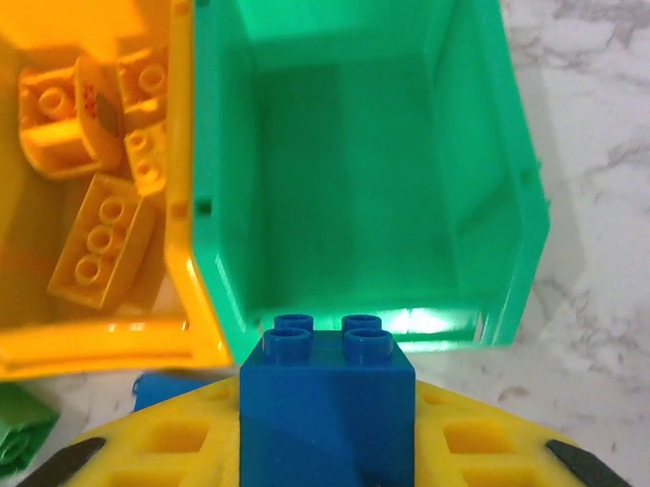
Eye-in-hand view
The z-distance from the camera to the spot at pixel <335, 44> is 0.222 meters.
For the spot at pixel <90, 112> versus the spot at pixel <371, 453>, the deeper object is the spot at pixel <90, 112>.
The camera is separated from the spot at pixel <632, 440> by 0.182 meters.
